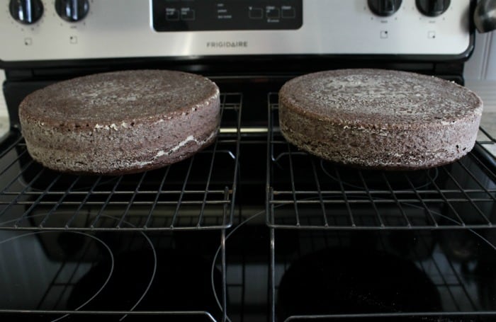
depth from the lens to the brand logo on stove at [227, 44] ~1.081 m
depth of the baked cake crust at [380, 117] ~0.858 m
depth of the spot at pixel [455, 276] ~0.868 m
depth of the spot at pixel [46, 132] ~0.875 m
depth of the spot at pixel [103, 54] ~1.091 m
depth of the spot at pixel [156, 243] ~0.939 m
